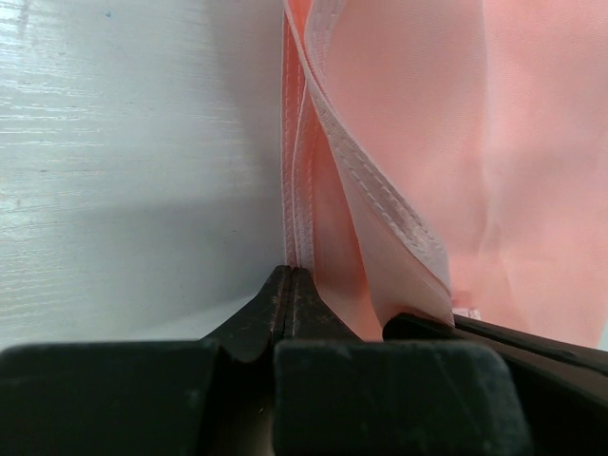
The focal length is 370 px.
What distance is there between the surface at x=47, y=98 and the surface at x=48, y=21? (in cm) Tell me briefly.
~1.8 cm
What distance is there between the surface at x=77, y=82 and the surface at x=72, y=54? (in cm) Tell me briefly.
~0.7 cm
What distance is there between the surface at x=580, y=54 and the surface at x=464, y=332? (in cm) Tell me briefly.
~13.7 cm
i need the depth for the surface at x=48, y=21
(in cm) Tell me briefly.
8.9 cm or so.
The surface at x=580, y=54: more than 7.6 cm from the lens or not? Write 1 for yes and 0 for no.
1
